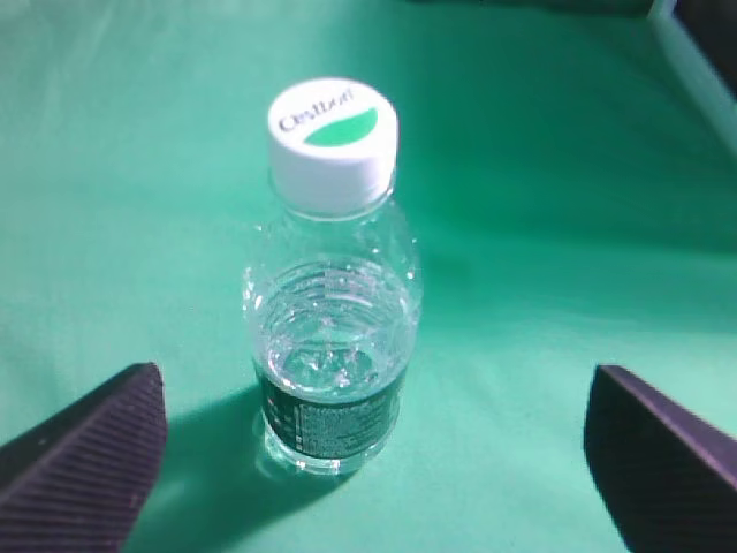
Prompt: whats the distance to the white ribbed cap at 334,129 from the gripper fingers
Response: roughly 2.5 inches

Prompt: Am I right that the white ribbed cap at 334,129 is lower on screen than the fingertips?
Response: no

